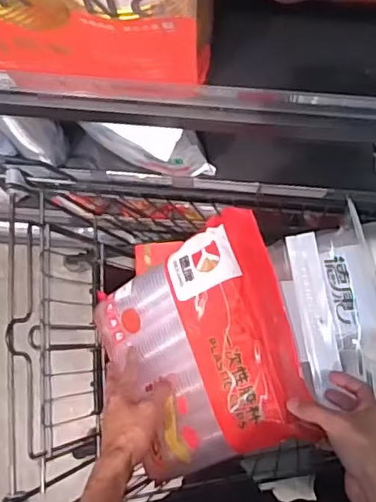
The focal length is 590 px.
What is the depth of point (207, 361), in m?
0.72
